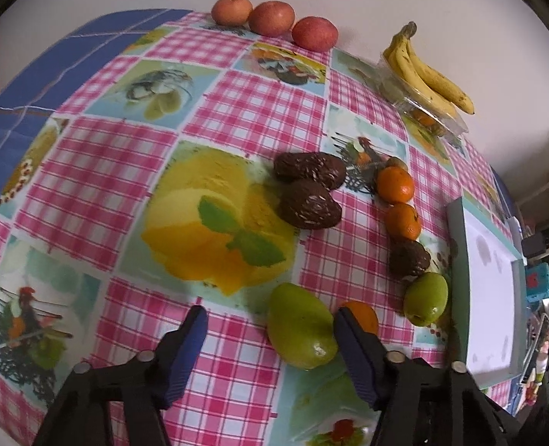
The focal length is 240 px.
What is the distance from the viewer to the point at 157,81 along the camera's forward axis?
20.4cm

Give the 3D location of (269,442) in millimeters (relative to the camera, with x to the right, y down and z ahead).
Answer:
(-2, 144, 105)

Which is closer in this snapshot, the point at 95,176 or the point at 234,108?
the point at 95,176

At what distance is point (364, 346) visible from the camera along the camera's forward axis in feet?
0.260

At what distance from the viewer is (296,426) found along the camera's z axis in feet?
0.378

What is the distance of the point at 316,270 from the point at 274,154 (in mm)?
105

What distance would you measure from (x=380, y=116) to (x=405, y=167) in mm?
104

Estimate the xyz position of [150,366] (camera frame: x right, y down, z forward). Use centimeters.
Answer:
(-4.3, 4.8, 6.2)

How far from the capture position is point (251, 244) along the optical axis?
0.162 meters

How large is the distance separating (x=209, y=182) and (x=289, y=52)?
27.7 centimetres

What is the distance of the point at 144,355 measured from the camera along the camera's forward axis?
0.066m

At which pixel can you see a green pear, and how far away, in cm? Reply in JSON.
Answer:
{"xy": [298, 333], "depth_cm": 11.4}

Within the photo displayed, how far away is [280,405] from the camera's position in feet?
0.394

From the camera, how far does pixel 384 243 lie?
199 mm

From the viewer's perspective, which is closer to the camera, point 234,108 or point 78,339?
point 78,339

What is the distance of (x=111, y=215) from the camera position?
13.9 cm

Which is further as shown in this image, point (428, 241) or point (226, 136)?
point (428, 241)

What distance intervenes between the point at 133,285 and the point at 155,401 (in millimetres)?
94

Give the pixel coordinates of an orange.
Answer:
[360, 316]
